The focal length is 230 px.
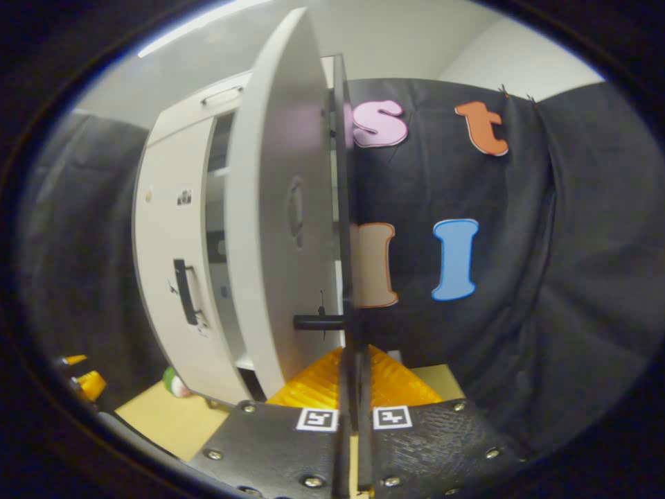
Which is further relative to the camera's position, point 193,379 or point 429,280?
point 429,280

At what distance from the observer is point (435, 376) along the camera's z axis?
63.5 cm

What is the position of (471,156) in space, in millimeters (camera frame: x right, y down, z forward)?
(406, -324, 514)

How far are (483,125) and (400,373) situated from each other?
775 mm

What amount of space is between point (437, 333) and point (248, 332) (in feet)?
2.441

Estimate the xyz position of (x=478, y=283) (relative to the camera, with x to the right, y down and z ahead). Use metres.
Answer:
(0.459, 0.122, 0.584)

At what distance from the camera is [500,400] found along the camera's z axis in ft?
2.051

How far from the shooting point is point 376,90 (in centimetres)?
54.7

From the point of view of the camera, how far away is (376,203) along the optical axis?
61.5 cm

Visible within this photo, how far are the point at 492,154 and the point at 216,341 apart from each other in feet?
3.027

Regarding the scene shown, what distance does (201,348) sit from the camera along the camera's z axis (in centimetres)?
38.9

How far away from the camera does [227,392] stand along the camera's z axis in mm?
414

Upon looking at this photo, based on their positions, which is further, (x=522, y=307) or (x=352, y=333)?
(x=522, y=307)

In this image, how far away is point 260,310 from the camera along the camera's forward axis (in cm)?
9.4

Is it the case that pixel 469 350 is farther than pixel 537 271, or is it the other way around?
pixel 469 350

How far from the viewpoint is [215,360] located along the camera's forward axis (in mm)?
393

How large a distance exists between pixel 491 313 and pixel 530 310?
16.7cm
